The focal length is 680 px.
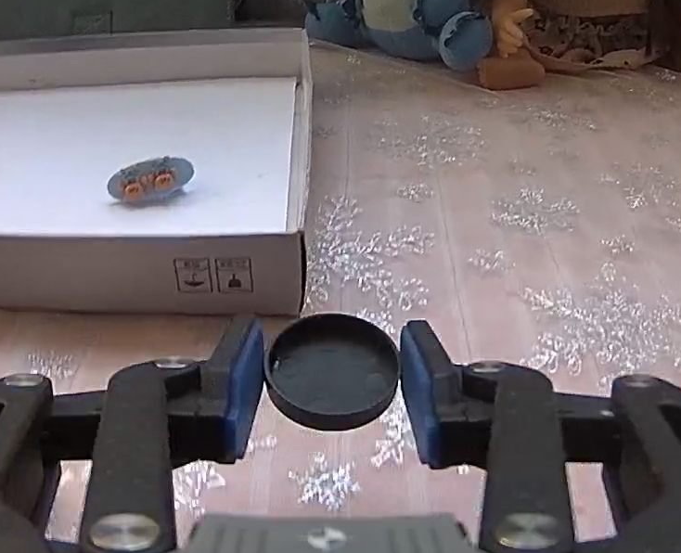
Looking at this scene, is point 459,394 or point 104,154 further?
point 104,154

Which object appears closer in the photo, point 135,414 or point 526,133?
point 135,414

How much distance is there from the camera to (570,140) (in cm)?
36.4

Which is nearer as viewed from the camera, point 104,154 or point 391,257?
point 391,257

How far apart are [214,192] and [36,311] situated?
0.339ft

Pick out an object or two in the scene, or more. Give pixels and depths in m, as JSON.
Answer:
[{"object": "round black cap", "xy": [339, 398], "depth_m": 0.135}]

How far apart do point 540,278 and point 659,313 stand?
50 mm

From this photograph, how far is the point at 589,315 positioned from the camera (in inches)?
9.78

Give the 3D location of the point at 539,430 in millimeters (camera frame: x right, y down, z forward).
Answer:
(24, 19, 81)

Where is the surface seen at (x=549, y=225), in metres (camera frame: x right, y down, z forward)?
(0.093, -0.021, 0.298)

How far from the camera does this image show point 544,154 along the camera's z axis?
0.351 m

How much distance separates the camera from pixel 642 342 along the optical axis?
235mm

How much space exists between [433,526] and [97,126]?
0.354 metres

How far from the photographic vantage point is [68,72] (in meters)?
0.410

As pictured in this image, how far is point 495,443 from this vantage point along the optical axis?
0.079 m

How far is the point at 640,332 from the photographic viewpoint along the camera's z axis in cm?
24.0

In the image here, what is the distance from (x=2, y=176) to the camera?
1.052 feet

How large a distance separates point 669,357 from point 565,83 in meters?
0.255
